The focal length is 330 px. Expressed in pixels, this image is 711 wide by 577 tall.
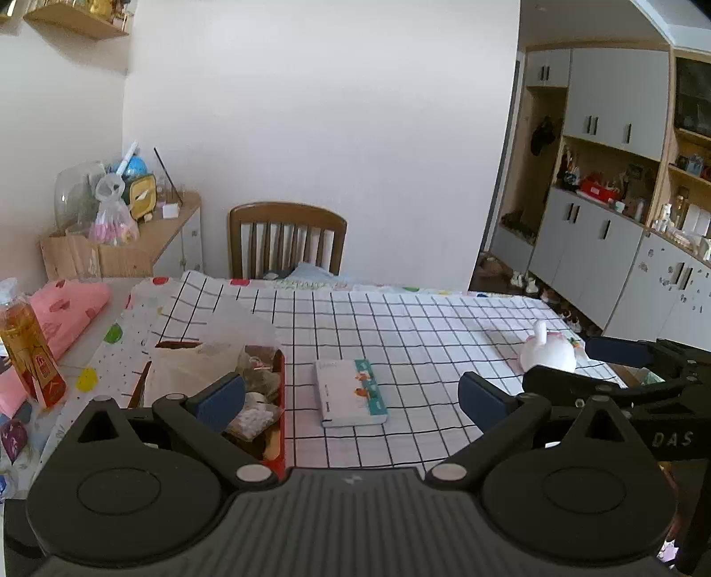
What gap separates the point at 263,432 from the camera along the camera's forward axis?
0.32m

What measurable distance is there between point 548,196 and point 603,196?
56.1 centimetres

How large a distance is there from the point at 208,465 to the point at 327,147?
128.8cm

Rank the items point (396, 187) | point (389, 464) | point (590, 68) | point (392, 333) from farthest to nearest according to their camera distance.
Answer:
point (590, 68), point (396, 187), point (392, 333), point (389, 464)

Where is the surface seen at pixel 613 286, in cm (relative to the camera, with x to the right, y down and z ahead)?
(182.1, -6.4, 178.4)

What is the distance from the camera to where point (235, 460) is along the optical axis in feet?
0.21

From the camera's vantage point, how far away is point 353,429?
0.40 meters

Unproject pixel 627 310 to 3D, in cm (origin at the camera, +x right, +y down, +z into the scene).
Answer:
(185.1, 9.6, 166.2)

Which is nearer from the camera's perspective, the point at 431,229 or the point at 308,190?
the point at 308,190

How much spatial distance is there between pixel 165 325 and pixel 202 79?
0.99m

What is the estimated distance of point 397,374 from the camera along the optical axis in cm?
50.9

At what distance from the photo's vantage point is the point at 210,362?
372 millimetres

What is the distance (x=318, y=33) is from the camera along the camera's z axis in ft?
3.13

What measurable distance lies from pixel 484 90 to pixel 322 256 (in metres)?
1.02

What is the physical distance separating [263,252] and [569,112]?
8.424ft

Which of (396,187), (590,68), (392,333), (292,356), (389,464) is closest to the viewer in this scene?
(389,464)

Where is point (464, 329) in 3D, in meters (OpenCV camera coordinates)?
(0.229, 0.067, 0.647)

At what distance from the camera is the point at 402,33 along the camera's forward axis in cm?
100.0

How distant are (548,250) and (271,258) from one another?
227.8cm

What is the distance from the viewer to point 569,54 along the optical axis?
5.706 feet

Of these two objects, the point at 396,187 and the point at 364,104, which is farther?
the point at 396,187

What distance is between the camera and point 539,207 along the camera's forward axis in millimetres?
2736

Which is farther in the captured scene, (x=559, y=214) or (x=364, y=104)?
(x=559, y=214)
